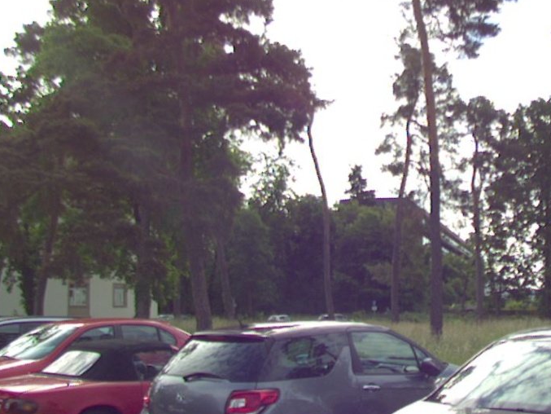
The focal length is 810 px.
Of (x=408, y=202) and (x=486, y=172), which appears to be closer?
(x=486, y=172)

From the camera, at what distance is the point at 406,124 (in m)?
62.3

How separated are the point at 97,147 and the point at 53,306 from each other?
2149 inches

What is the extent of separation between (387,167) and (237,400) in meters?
59.4

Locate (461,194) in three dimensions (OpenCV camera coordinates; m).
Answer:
(14.28, -0.96, 61.04)

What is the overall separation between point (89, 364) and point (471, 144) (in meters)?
51.5

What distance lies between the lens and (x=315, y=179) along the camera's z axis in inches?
1943

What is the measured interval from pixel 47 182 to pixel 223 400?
514 inches

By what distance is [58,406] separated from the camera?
26.0 ft

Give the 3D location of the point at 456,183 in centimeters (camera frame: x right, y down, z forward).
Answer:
(1404, -171, 6171)

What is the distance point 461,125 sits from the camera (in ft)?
194

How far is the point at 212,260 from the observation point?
22.6 meters

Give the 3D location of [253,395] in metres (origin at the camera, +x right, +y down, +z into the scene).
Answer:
(-0.16, 1.42, 6.24)

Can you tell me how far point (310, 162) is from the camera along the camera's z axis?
49.9m

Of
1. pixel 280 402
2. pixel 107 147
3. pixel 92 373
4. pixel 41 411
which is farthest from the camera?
pixel 107 147

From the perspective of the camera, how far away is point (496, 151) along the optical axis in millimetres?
56636

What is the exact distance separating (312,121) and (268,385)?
50.2 ft

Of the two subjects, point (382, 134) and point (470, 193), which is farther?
point (382, 134)

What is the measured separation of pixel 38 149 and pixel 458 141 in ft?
162

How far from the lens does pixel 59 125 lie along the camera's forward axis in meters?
19.6

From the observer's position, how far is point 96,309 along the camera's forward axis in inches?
2943

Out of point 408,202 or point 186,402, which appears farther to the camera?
point 408,202

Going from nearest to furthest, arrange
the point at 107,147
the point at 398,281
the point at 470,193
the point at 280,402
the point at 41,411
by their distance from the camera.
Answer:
1. the point at 280,402
2. the point at 41,411
3. the point at 107,147
4. the point at 470,193
5. the point at 398,281
